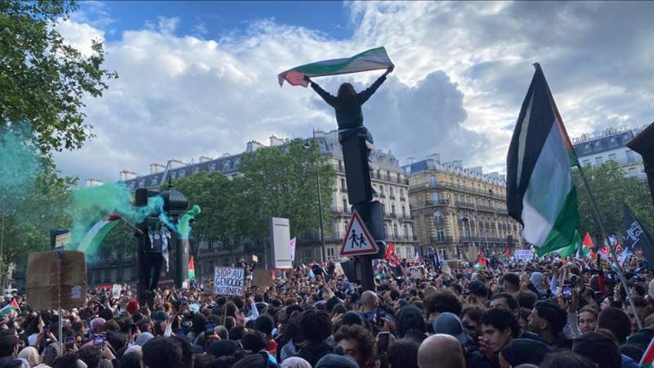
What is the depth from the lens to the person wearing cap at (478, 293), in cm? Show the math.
Edge pixels: (478, 280), (478, 304)
Real size across the line of sight ≈ 33.1 cm
Apparent size = 304 - 280 = 24 px
Focal length ≈ 500 px
Distance = focal length * real size / apparent size = 500 * 33.1 / 24 = 689.6 cm
